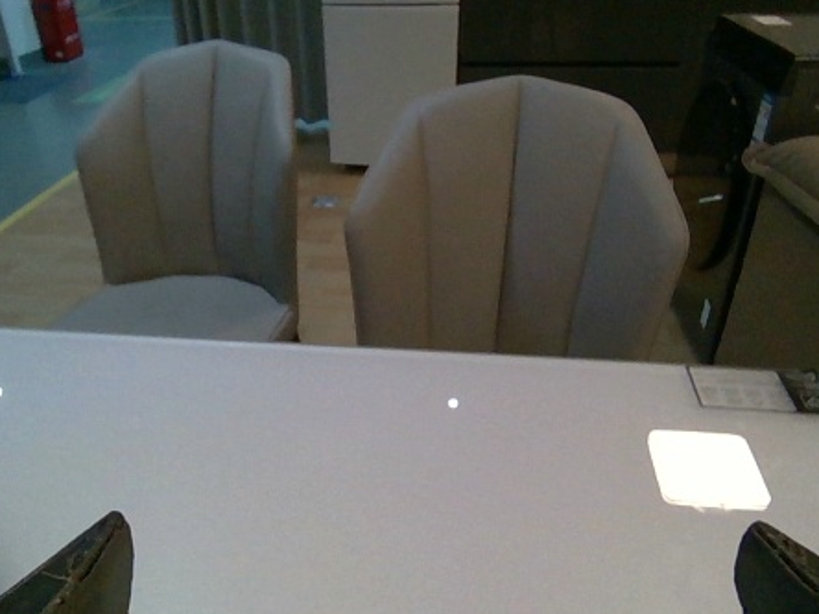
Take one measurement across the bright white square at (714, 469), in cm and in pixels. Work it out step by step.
Actual size ≈ 9.1 cm
Edge pixels: (656, 467), (759, 472)
Size in pixels = √((759 - 656)² + (472 - 467)²) = 103 px
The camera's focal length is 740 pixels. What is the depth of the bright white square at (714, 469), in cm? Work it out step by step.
Depth = focal length · actual size / size in pixels = 740 · 9.1 / 103 = 65.4 cm
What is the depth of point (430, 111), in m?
0.987
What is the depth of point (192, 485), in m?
0.640
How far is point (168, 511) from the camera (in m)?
0.612
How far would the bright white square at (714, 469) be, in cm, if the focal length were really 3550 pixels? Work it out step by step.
Depth = focal length · actual size / size in pixels = 3550 · 9.1 / 103 = 313.6 cm
